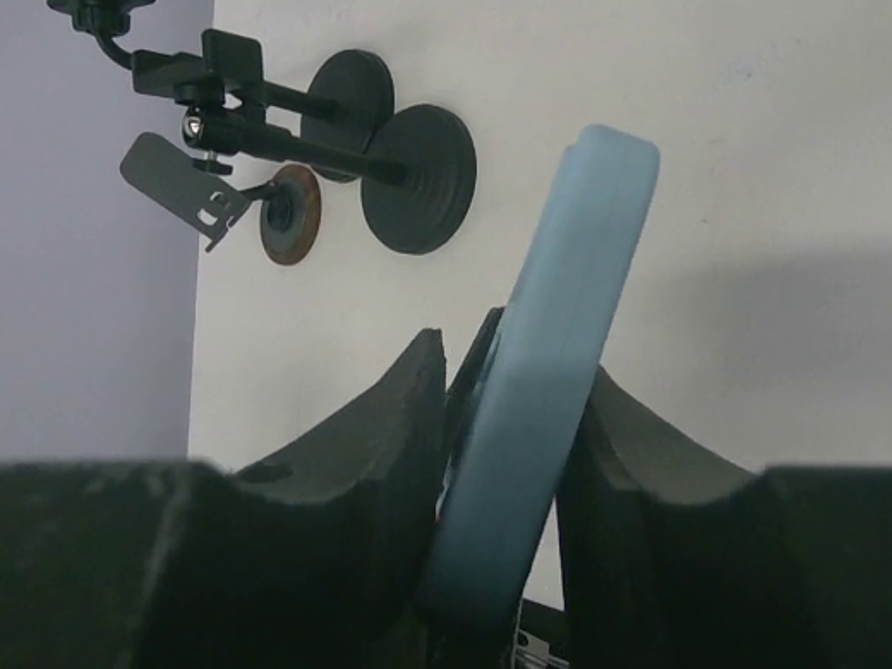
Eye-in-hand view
(1) Which way does the phone need to move relative to the camera to reach the stands at (367, 138), farther or closer?
Solution: Farther.
(2) Which horizontal direction does the phone take toward the stands at (367, 138) in this image, right or left?
Solution: Left.
(3) Up or down in the image: which way must the stands at (367, 138) move to reach the phone?
Solution: Down.
